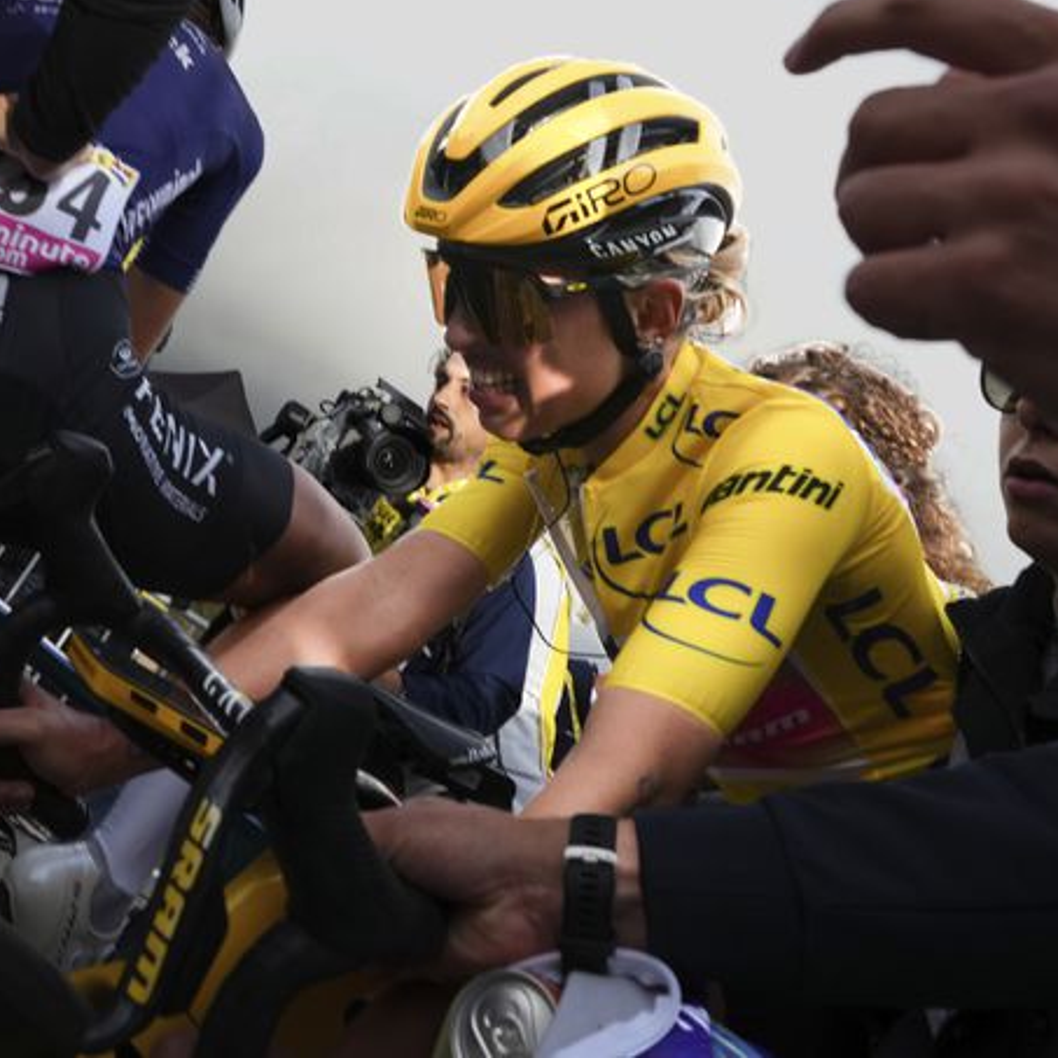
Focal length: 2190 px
Looking at this photo, what's the depth of the race number bib?
152 cm

I want to know how far the race number bib located at x=1, y=199 is from the spot at x=447, y=830.
63 cm

By what amount is the cyclist in yellow jersey located at x=631, y=470 deeper than the wristwatch located at x=589, y=893?
53 cm

